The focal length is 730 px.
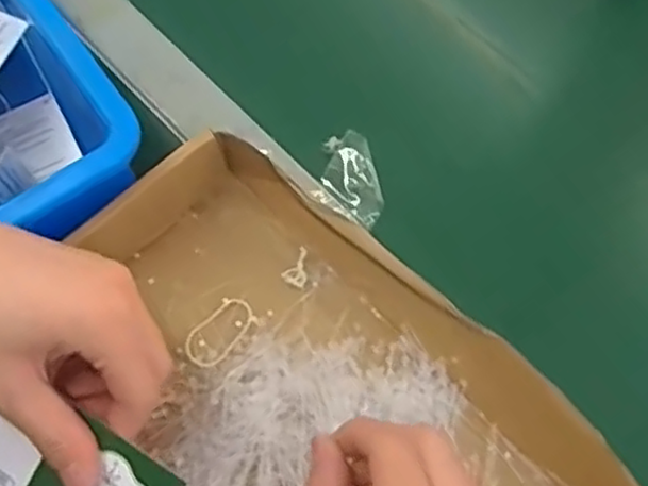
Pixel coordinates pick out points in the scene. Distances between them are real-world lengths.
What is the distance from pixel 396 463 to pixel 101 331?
129 mm

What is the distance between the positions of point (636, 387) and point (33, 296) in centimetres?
55.6

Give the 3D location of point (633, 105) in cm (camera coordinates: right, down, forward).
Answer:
(26.4, -11.7, 60.3)

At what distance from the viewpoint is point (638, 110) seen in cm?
60.2

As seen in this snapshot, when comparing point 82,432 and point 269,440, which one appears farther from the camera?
point 269,440

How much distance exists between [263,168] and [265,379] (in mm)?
116

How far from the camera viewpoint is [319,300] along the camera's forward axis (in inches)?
16.33

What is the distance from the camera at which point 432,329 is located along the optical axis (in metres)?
0.398

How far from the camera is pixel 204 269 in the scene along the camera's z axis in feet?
1.400

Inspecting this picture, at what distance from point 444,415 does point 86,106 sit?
0.897 ft

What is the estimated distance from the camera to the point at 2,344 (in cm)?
29.5

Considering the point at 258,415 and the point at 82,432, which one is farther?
the point at 258,415

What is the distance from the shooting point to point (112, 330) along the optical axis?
0.999 ft

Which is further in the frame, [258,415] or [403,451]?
[258,415]

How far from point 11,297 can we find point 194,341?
136 millimetres

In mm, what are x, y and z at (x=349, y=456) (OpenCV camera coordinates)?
(12, 96, 338)

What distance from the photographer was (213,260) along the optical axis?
430 millimetres

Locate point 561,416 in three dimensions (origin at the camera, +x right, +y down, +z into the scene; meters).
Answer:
(0.116, 0.084, 0.359)

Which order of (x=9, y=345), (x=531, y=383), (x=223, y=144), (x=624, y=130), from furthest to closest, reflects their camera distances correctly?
(x=624, y=130) → (x=223, y=144) → (x=531, y=383) → (x=9, y=345)

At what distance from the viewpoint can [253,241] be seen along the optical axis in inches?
16.98

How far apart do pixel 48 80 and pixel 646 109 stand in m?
0.467

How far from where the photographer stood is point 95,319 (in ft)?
0.982

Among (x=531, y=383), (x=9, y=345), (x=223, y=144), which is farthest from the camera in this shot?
(x=223, y=144)
